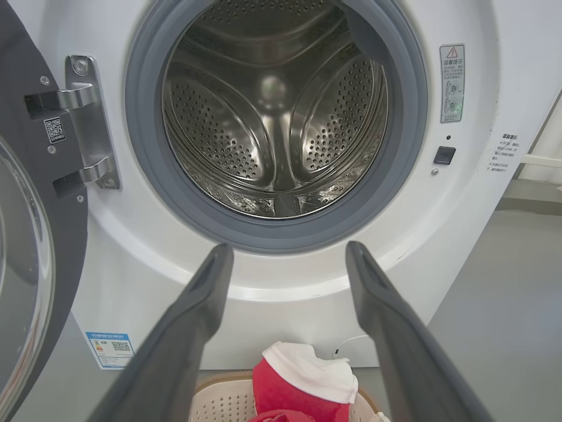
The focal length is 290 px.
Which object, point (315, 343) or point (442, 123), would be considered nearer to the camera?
point (442, 123)

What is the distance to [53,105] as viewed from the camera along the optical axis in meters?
0.229

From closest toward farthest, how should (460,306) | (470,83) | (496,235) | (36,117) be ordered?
(36,117)
(470,83)
(460,306)
(496,235)

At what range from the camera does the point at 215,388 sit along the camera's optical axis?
383 millimetres

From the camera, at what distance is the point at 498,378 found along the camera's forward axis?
1.750ft

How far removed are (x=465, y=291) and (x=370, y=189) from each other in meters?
0.588

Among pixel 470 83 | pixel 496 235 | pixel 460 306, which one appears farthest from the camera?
pixel 496 235

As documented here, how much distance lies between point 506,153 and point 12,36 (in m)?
0.451

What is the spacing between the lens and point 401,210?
0.356 m

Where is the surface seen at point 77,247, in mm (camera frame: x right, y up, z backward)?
(-197, -35, -277)

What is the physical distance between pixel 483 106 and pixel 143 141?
0.352m

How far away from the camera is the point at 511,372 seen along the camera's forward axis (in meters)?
0.544

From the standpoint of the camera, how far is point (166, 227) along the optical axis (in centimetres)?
35.0

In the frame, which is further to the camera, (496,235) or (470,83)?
(496,235)

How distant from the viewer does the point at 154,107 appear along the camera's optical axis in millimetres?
271

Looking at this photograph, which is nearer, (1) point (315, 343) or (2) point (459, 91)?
(2) point (459, 91)

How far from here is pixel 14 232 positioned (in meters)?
0.179

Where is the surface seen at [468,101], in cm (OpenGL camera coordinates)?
(19.6, 11.5, -28.5)

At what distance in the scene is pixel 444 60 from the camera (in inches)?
10.30

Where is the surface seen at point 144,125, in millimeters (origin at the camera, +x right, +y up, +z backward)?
(-134, 84, -279)

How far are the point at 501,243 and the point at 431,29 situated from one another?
38.12 inches

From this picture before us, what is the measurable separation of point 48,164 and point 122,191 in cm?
9.5

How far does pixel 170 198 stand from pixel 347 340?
0.351 meters
